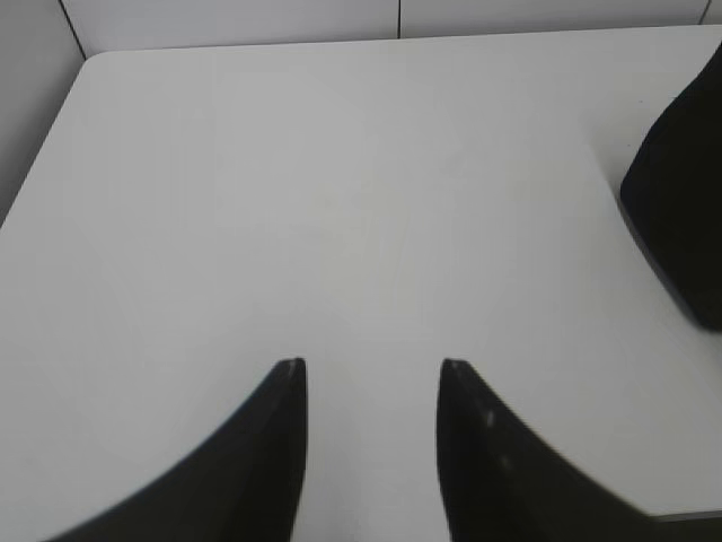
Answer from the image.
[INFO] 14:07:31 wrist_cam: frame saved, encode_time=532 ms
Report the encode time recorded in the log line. 532 ms
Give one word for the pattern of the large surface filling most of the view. Plain
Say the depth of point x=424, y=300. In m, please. 0.370
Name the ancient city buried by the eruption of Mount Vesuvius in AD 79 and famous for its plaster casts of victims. Pompeii
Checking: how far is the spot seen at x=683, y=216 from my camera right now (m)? 0.358
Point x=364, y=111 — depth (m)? 0.519
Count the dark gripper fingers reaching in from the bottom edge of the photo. There are two gripper fingers.
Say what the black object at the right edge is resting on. The black object is on a white tabletop.
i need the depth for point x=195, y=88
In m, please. 0.552
